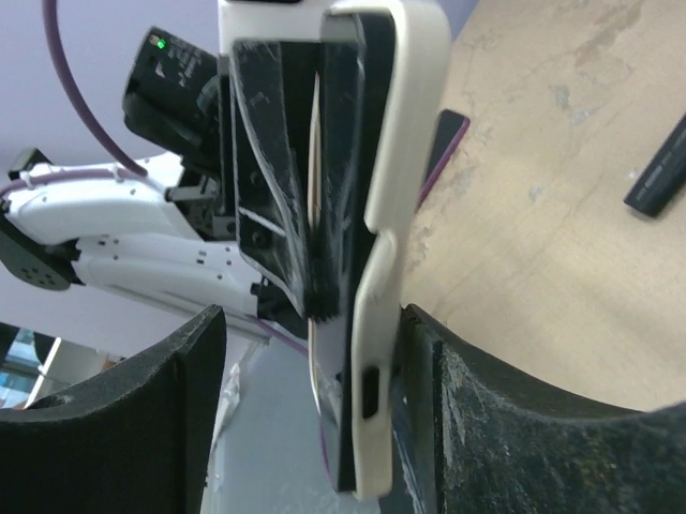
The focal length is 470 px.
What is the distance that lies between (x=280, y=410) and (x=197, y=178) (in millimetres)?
464

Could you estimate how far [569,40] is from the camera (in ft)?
1.454

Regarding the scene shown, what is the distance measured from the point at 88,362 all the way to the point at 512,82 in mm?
1158

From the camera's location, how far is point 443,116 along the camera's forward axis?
593 millimetres

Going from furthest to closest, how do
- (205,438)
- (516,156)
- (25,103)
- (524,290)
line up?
1. (25,103)
2. (516,156)
3. (524,290)
4. (205,438)

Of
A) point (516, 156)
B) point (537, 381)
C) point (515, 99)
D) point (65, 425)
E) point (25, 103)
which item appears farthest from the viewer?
point (25, 103)

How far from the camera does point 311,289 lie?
0.169 metres

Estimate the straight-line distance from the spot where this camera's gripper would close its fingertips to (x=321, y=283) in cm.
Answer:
1.3

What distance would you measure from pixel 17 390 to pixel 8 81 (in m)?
0.796

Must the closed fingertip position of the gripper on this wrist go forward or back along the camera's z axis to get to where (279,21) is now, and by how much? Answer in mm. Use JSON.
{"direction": "forward", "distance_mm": 65}

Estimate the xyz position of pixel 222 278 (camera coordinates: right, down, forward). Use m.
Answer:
(-0.125, 0.023, 0.473)

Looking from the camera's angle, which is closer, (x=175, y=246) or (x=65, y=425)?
(x=65, y=425)

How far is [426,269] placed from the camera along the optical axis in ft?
1.690

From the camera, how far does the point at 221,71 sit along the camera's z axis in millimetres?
216

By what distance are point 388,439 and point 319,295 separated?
0.052m

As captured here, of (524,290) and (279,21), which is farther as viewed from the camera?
(524,290)

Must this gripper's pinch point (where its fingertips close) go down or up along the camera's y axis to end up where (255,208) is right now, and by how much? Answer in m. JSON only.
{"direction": "up", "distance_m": 0.041}

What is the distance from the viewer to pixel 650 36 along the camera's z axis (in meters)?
0.362

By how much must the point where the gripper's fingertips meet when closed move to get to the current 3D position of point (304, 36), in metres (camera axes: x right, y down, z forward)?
(-0.008, -0.121, 0.069)

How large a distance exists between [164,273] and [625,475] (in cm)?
47.6

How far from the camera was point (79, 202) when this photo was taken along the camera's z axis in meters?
0.376

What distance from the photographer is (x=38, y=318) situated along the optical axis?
0.987 meters

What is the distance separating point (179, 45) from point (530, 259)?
0.302 m

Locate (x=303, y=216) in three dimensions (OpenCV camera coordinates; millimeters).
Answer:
(-15, -15, 178)

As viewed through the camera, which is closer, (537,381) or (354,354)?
(537,381)

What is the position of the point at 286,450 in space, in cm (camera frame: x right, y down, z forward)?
(-7.9, 26.8, 63.7)

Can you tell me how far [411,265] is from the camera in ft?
1.791
